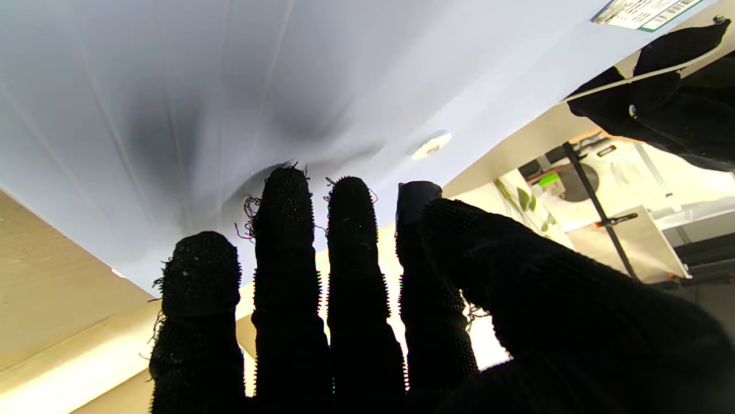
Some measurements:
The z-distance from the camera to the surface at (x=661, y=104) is 18 cm.
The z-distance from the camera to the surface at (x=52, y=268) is 18 cm.
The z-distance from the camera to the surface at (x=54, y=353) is 36 cm.
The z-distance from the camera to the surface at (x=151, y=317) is 41 cm.
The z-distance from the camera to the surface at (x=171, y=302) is 8 cm.
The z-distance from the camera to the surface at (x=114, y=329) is 38 cm.
